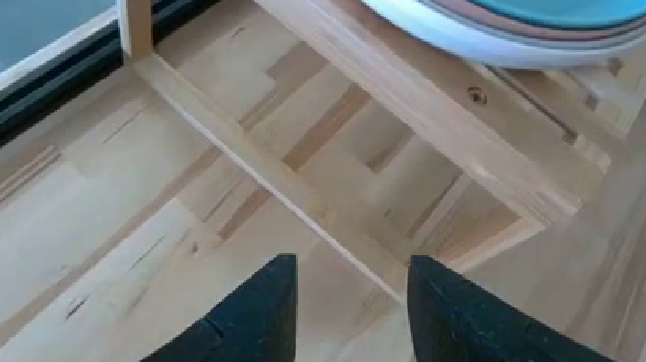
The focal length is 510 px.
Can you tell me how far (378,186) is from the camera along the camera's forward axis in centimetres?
36.7

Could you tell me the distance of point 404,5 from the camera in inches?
7.18

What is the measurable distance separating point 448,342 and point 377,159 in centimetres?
29.8

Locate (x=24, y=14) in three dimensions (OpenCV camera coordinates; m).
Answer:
(-0.776, -0.431, 1.307)

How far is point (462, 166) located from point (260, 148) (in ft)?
0.568

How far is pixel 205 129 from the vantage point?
34.5cm

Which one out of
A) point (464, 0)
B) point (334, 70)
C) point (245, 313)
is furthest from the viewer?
point (334, 70)

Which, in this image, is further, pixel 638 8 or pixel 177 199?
pixel 177 199

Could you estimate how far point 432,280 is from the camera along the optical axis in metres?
0.092

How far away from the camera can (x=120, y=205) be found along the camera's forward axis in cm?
31.2

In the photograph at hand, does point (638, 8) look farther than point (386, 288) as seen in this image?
No

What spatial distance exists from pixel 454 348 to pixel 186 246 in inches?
10.00

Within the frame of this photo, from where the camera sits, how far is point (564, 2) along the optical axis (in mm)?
188

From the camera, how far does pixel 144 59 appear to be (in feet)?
1.159

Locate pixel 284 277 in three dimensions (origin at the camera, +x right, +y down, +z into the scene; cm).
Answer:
(-0.7, 1.7, 9.1)

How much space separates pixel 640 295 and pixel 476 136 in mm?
284

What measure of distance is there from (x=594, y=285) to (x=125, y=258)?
33.0 centimetres

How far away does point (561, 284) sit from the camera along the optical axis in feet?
1.220

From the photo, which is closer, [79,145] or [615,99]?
[615,99]

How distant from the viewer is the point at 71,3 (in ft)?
4.458

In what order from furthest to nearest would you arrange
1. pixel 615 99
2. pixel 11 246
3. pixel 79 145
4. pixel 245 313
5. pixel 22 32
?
pixel 22 32 > pixel 79 145 > pixel 11 246 > pixel 615 99 > pixel 245 313

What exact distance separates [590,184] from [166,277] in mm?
229

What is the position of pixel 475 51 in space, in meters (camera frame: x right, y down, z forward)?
(0.056, -0.048, 0.189)
